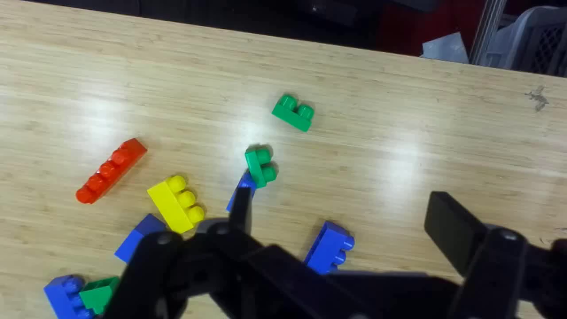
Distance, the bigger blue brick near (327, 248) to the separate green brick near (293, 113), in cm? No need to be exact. 24 cm
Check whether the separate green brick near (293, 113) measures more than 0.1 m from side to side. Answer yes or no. no
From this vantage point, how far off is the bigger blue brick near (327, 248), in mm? That's 556 mm.
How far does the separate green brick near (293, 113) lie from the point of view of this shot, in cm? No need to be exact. It's about 50 cm away.
